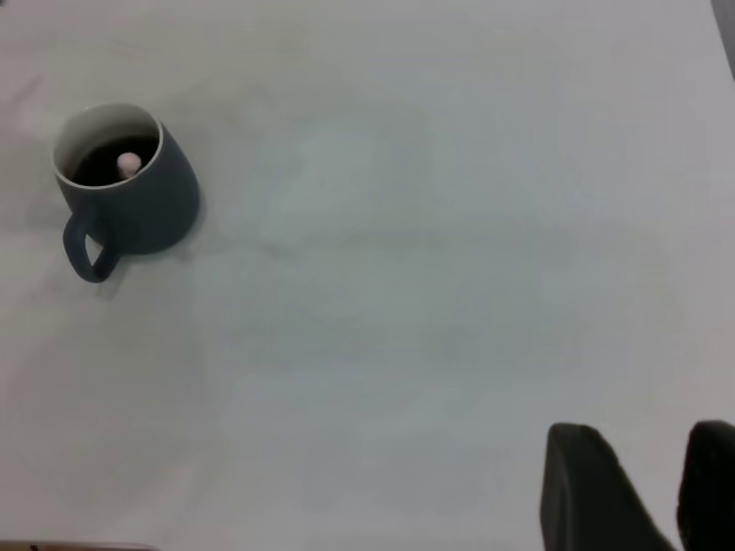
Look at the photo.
the spot at (36, 401) → the cup at (144, 207) length:
6.2 inches
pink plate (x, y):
no pink plate visible
